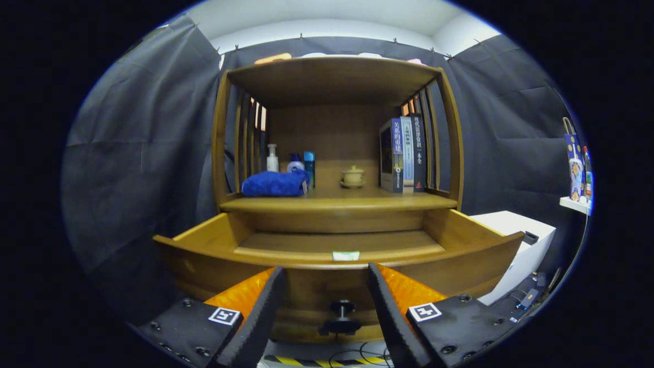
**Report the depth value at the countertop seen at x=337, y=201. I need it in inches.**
That's 16.0in.

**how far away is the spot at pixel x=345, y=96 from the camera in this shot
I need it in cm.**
Looks like 62.3cm.

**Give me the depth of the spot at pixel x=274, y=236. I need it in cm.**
It's roughly 48.3cm from the lens.

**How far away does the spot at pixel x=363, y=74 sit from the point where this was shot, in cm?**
Around 43.9cm.

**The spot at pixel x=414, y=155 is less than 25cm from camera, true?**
no

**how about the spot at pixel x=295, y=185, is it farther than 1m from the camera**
no

